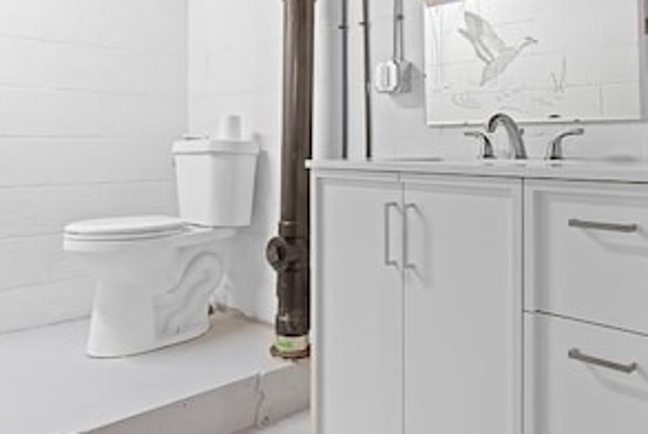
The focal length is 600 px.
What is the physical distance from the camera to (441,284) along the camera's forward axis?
137cm

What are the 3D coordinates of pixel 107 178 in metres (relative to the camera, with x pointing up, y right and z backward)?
(0.21, -1.06, -3.14)

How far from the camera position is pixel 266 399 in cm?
231

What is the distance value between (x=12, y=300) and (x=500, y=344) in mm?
2397

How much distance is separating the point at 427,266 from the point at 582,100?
26.4 inches

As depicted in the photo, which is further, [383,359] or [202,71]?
[202,71]

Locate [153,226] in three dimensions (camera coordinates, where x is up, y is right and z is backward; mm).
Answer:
(-25, -659, -2506)

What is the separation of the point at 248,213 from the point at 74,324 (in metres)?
0.97

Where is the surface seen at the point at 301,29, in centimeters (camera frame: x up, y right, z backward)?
(75, -8, -235)

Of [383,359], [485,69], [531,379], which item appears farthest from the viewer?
[485,69]

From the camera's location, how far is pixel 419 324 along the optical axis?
143cm

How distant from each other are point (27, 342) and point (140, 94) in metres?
1.27

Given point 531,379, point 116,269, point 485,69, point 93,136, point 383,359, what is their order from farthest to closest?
1. point 93,136
2. point 116,269
3. point 485,69
4. point 383,359
5. point 531,379

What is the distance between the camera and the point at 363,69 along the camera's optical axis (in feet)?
7.43

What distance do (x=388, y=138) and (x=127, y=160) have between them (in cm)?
160

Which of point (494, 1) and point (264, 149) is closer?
point (494, 1)

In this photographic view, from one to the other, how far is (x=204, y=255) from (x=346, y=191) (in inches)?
52.6

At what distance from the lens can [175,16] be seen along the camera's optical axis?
3247 mm

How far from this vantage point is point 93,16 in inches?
118

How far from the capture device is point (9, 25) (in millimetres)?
2805

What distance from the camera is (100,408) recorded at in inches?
81.4

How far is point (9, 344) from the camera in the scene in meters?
2.76

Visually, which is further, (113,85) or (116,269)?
(113,85)
